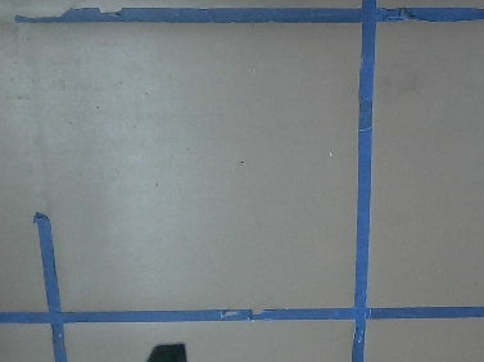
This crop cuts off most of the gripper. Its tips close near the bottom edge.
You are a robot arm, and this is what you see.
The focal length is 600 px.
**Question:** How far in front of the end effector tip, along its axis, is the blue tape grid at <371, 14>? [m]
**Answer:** About 0.281 m.

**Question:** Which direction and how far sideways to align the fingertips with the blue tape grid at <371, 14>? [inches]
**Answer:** Close to 0.9 in to the right.

